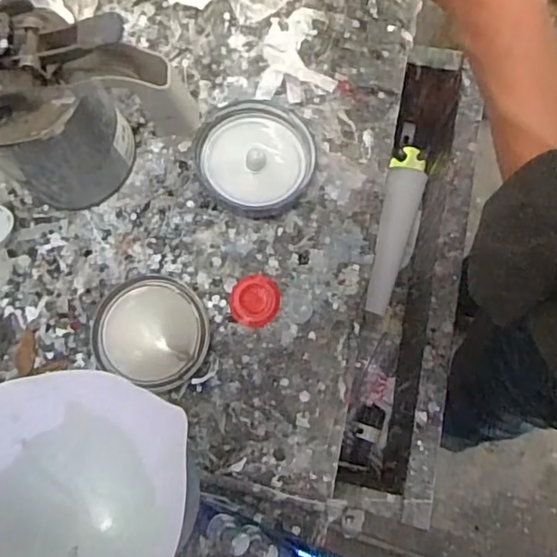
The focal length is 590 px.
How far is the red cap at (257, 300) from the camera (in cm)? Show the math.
Opposite edges: (255, 273), (255, 328)
Actual size ≈ 4.7 cm
Apparent size = 328 - 273 = 55 px
Distance = focal length · actual size / apparent size = 590 · 4.7 / 55 = 50.4 cm
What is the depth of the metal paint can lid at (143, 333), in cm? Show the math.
Opposite edges: (91, 333), (210, 333)
Actual size ≈ 10.1 cm
Apparent size = 210 - 91 = 119 px
Distance = focal length · actual size / apparent size = 590 · 10.1 / 119 = 50.1 cm
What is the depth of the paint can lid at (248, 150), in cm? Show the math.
Opposite edges: (194, 157), (316, 157)
Actual size ≈ 10.8 cm
Apparent size = 316 - 194 = 122 px
Distance = focal length · actual size / apparent size = 590 · 10.8 / 122 = 52.2 cm
